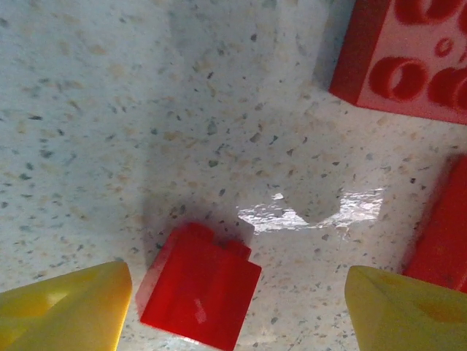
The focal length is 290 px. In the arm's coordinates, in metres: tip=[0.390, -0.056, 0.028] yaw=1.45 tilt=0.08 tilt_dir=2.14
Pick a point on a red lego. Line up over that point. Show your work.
Red lego: pixel (201, 295)
Where the gripper would land: (236, 272)
Offset right in the image ≈ -0.012 m
Offset up in the image ≈ -0.006 m
Image right, in the arm's axes = (cos(yaw), sin(yaw)) = (cos(1.45), sin(1.45)) = (0.121, 0.993)
Image up, in the arm's axes = (-sin(yaw), cos(yaw)) = (-0.993, 0.121)
Move = offset right × image right + offset up × image up = -0.012 × (0.121, 0.993) + (-0.006) × (-0.993, 0.121) = (0.005, -0.013) m
New position = tip + move = (0.390, -0.056) + (0.005, -0.013) = (0.395, -0.069) m
Length of the move = √(0.005² + (-0.013)²) = 0.014 m
Already lined up (within 0.02 m)? 0.014 < 0.02, so yes
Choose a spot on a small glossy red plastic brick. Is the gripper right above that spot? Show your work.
Small glossy red plastic brick: pixel (438, 262)
Where the gripper would land: (236, 272)
Offset right in the image ≈ 0.069 m
Offset up in the image ≈ 0.001 m
Image right, in the arm's axes = (cos(yaw), sin(yaw)) = (cos(1.45), sin(1.45)) = (0.121, 0.993)
Image up, in the arm's axes = (-sin(yaw), cos(yaw)) = (-0.993, 0.121)
Move = offset right × image right + offset up × image up = 0.069 × (0.121, 0.993) + 0.001 × (-0.993, 0.121) = (0.007, 0.069) m
New position = tip + move = (0.390, -0.056) + (0.007, 0.069) = (0.397, 0.013) m
Length of the move = √(0.007² + 0.069²) = 0.069 m
Lined up (within 0.02 m)? 0.069 ≥ 0.02, so no
